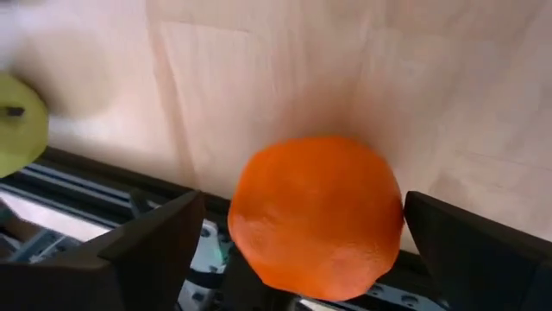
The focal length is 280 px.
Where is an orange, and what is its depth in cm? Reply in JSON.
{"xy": [315, 217], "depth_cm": 9.8}
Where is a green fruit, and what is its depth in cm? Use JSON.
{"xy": [23, 112], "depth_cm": 16.9}
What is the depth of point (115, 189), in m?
0.21
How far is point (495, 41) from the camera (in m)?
0.10
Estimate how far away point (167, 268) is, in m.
0.08
